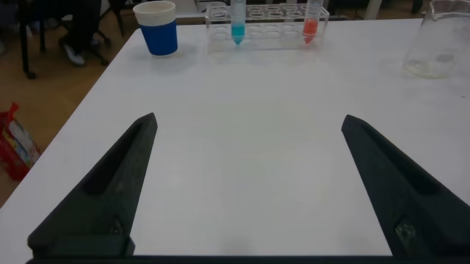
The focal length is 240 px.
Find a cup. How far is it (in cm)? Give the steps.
Location: (156, 13)
Endpoints: (141, 29), (176, 27)
Apparent size = √((176 - 141)² + (29 - 27)²) = 35 px
Real size ≈ 6.5 cm
Distance from the camera = focal length × real size / apparent size = 240 × 6.5 / 35 = 44.6 cm
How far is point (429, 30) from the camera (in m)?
0.373
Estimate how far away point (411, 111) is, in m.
0.344
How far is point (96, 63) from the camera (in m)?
2.011
